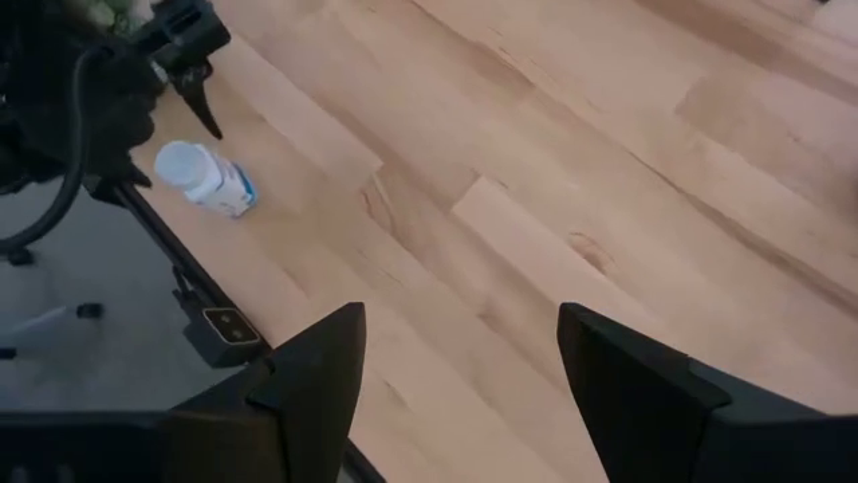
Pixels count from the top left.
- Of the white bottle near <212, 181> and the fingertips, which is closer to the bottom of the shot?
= the fingertips
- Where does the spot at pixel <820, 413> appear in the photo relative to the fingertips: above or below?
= below
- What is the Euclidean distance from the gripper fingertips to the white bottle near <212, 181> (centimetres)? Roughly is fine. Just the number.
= 34
